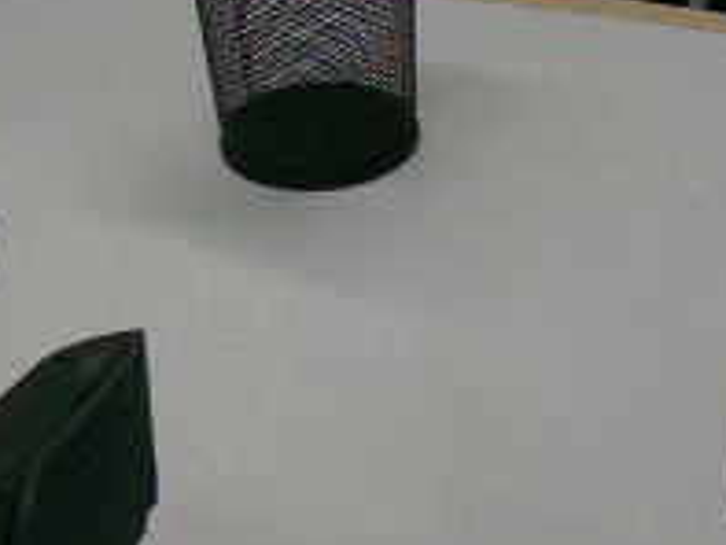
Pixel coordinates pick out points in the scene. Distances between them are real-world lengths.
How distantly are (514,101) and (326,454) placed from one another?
21.1 centimetres

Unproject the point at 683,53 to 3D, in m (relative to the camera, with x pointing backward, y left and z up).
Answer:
(-0.390, -0.155, 0.105)

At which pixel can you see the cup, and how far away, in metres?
[315, 42], 0.275 metres

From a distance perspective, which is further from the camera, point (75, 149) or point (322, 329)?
point (75, 149)

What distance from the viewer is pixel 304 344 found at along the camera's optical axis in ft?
0.793

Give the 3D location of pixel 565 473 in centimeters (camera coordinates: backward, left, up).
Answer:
(-19.9, -5.1, -5.1)

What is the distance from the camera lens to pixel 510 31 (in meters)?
0.422

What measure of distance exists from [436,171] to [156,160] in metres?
0.115

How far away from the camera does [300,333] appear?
246 mm

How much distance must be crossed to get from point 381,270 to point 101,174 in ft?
0.433

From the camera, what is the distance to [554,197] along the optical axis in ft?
0.981

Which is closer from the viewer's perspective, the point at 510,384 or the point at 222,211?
the point at 510,384

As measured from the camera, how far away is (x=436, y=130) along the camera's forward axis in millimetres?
342

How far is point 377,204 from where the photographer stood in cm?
30.0

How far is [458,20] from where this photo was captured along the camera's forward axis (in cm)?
43.7

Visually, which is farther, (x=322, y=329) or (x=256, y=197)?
(x=256, y=197)

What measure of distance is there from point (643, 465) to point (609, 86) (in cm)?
21.7

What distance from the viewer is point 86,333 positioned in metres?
0.251
